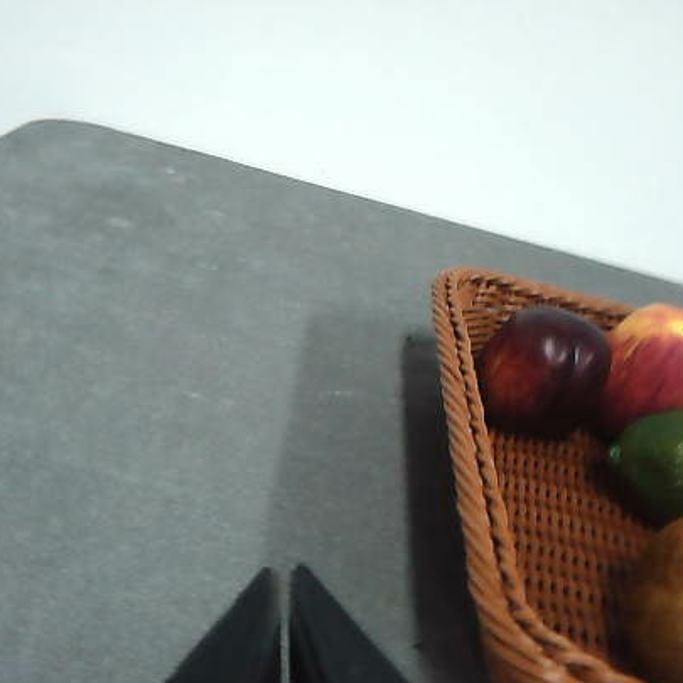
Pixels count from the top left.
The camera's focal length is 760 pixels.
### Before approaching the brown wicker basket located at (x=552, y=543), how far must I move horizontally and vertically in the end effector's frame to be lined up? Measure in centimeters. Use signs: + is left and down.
(-11.1, 9.7)

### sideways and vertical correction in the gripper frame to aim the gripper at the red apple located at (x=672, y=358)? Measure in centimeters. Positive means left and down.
(-18.3, 3.6)

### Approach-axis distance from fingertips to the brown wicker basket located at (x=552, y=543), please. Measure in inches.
7.0

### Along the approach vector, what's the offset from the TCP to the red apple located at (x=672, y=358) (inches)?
9.7

